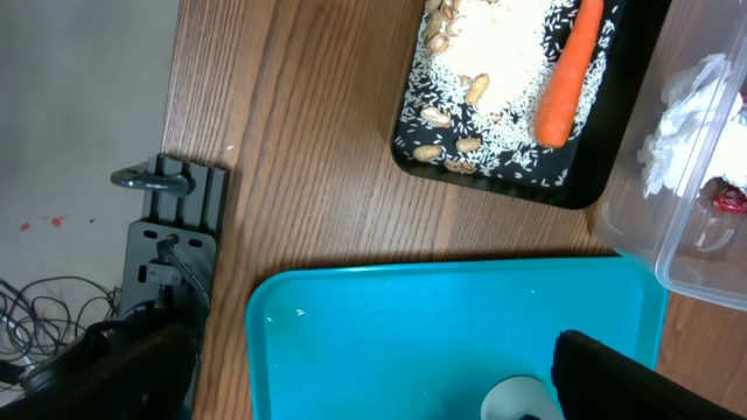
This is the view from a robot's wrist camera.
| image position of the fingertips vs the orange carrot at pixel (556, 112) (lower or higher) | lower |
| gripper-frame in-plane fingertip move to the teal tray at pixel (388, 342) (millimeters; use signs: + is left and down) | [-13, 210] |
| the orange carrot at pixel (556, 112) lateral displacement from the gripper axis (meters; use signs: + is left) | -0.149 |
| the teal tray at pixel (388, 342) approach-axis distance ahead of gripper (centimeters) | 20.9 |
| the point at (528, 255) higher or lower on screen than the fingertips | higher |
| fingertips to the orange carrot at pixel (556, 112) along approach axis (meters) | 0.244 |
